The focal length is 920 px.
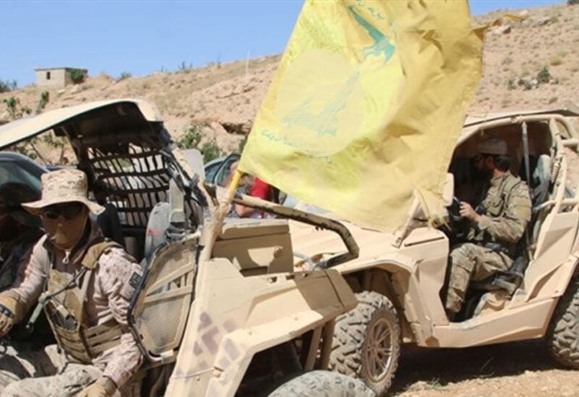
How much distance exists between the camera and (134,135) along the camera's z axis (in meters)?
4.66

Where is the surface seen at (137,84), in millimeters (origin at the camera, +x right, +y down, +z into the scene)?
(-9544, -7198, 57875)

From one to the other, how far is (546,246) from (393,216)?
4168 mm

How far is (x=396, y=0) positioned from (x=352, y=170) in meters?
0.78

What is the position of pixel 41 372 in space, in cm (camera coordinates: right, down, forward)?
(-122, 86, 453)

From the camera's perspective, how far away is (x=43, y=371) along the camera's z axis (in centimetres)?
454

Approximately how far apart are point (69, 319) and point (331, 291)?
1429mm

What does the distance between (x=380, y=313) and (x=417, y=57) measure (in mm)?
3041

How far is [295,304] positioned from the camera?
178 inches

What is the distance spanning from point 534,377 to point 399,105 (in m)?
4.75

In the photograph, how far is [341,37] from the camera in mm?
4156

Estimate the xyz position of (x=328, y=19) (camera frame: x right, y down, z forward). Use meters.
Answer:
(0.18, -0.81, 4.16)

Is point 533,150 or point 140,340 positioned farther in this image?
point 533,150

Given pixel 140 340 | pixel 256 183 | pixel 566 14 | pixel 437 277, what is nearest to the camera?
pixel 140 340

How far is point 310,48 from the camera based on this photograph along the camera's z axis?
418cm

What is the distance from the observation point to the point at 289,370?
187 inches

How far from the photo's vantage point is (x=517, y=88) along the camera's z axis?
36.0 meters

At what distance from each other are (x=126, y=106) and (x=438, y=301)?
3643 mm

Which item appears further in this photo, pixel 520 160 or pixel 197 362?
pixel 520 160

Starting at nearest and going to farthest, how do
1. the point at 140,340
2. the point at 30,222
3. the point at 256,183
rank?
the point at 140,340 < the point at 30,222 < the point at 256,183

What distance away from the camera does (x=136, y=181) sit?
506 cm

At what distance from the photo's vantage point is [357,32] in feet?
13.6

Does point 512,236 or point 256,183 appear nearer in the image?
point 512,236
